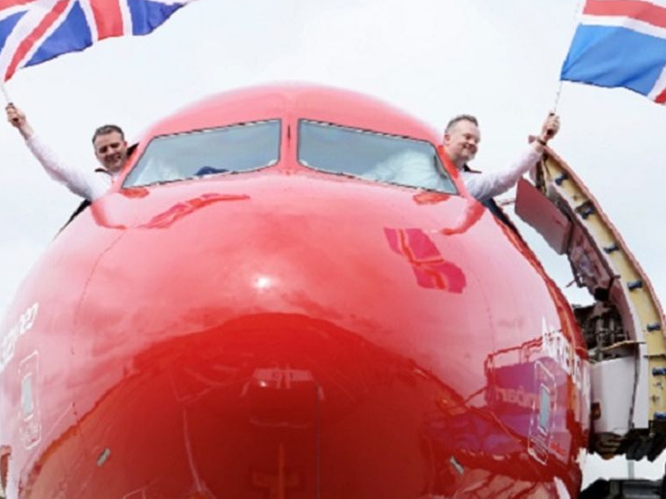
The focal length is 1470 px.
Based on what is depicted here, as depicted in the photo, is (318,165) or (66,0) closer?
(318,165)

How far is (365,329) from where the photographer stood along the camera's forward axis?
6.13 meters

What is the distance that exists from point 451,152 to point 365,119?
0.76 m

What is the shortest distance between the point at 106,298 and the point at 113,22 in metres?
5.54

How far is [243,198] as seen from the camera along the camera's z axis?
6861 millimetres

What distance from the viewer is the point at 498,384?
669 centimetres

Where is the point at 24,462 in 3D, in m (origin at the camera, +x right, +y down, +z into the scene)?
(-1.49, 1.03, 7.09)

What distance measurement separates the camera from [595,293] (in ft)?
36.8

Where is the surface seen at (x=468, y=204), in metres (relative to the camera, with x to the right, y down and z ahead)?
(0.75, -0.25, 8.14)

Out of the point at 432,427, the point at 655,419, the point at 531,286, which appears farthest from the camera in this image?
the point at 655,419

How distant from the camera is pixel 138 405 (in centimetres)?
619

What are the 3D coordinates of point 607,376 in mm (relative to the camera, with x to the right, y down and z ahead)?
(1883, 868, 10140)

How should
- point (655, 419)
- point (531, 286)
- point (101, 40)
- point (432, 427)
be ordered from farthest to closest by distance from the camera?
point (101, 40)
point (655, 419)
point (531, 286)
point (432, 427)

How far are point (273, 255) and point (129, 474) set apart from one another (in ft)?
3.67

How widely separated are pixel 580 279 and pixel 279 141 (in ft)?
12.8

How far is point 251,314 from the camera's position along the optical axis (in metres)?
6.06

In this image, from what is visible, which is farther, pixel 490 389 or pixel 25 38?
pixel 25 38

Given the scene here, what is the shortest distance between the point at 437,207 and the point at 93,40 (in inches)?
188

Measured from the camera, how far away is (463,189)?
8.73m

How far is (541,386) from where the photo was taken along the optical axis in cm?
723

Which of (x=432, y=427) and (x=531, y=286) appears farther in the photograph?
(x=531, y=286)

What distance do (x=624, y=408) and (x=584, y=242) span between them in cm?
176

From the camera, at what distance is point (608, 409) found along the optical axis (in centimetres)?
989
